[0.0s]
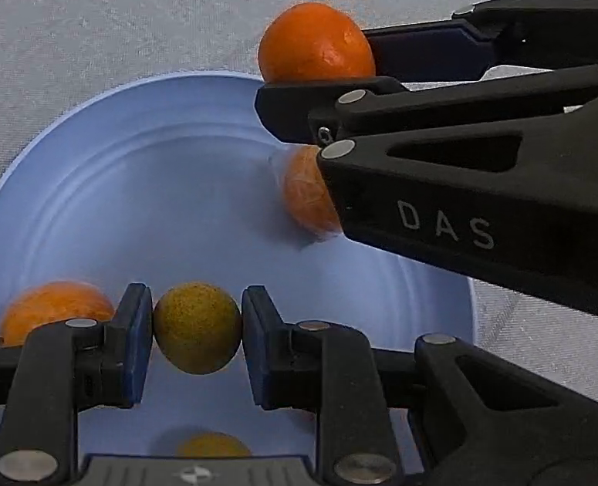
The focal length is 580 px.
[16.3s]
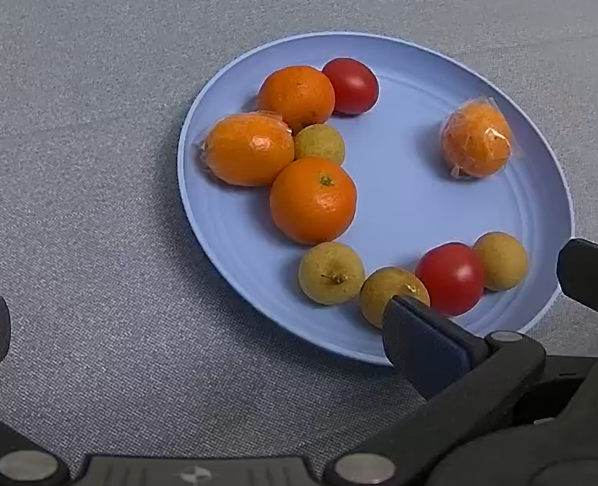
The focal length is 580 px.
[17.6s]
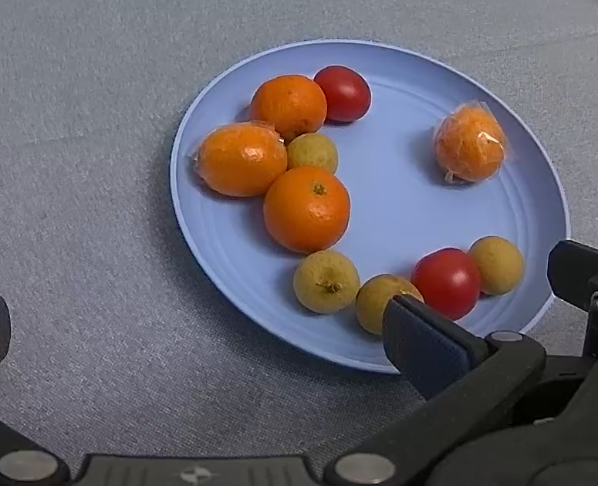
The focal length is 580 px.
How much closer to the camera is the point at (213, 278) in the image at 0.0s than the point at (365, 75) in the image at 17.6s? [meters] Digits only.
0.095
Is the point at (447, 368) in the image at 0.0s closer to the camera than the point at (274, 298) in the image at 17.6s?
Yes.
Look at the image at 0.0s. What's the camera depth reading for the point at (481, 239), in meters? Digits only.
0.089
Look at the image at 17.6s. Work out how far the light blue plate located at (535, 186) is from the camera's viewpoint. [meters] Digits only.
0.289
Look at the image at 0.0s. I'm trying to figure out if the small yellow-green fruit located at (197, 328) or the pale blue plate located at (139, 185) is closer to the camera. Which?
small yellow-green fruit
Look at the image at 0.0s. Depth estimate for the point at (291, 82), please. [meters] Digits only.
0.163
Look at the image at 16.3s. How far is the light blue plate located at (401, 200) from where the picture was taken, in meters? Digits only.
0.286
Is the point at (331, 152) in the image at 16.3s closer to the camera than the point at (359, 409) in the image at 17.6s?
No.
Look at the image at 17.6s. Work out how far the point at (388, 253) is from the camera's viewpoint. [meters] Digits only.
0.270
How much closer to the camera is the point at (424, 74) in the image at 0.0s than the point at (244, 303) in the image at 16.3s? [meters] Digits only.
0.069
